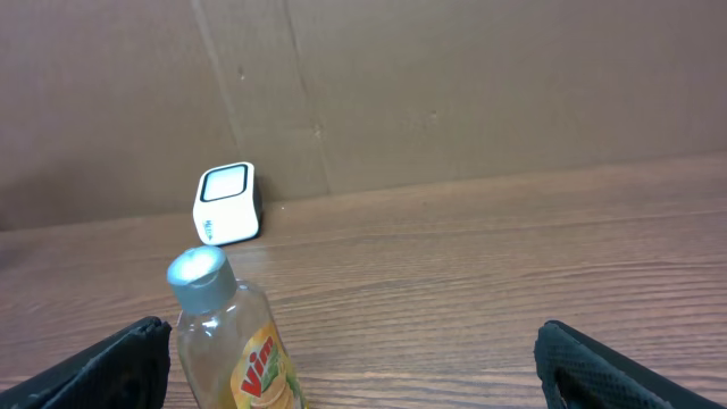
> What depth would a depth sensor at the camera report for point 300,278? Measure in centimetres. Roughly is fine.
Around 45 centimetres.
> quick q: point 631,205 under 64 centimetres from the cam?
Yes.
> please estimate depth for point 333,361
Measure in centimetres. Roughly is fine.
Estimated at 32 centimetres.
